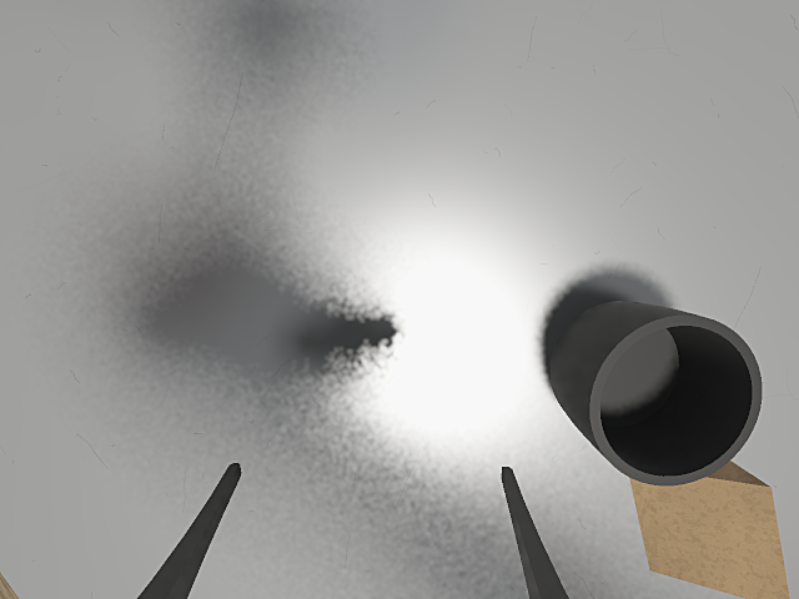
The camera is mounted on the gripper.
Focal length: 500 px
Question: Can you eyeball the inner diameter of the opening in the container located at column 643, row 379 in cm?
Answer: Around 5.4 cm.

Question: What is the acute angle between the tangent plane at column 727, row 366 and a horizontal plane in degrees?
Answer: Around 89 degrees.

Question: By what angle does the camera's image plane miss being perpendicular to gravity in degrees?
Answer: Around 10 degrees.

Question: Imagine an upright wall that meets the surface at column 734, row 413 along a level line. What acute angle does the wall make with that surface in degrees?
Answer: Around 0 degrees.

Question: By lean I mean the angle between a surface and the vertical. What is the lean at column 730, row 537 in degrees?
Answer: Around 43 degrees.

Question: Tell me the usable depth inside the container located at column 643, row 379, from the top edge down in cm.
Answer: Around 3.8 cm.

